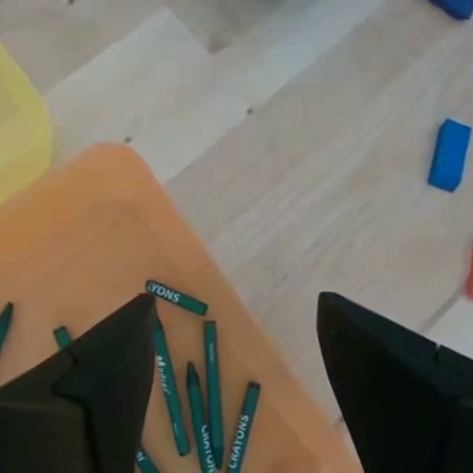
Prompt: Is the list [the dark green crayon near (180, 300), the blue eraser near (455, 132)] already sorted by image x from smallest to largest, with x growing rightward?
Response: yes

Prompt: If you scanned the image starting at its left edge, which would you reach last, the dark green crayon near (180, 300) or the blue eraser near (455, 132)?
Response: the blue eraser

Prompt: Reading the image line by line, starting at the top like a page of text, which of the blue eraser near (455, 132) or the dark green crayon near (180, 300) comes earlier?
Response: the blue eraser

